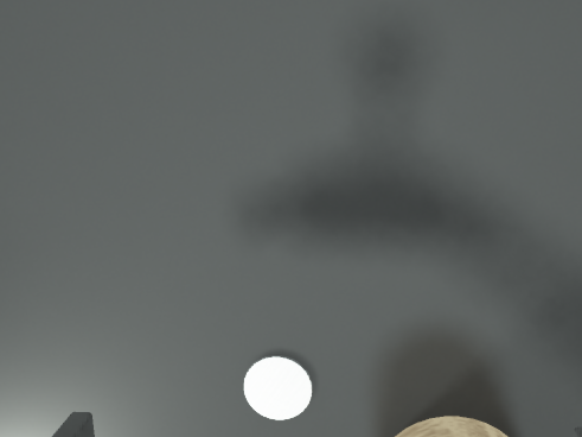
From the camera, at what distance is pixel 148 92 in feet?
0.712

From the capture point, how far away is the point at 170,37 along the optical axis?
0.212 meters

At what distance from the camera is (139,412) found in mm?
245

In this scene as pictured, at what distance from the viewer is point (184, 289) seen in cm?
23.1

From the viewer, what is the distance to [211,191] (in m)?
0.222

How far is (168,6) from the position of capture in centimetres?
21.0

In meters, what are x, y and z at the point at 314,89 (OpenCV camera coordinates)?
(0.007, -0.040, 0.209)

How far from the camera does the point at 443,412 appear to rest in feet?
0.750

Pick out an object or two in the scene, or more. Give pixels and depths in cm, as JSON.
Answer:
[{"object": "coin", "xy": [277, 387], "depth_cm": 23.3}]

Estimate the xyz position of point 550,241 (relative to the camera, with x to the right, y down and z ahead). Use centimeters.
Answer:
(8.3, 0.7, 21.0)

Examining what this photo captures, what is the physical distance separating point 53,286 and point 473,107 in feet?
0.507

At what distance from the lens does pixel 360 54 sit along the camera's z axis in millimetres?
205

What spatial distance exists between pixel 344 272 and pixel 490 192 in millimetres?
54
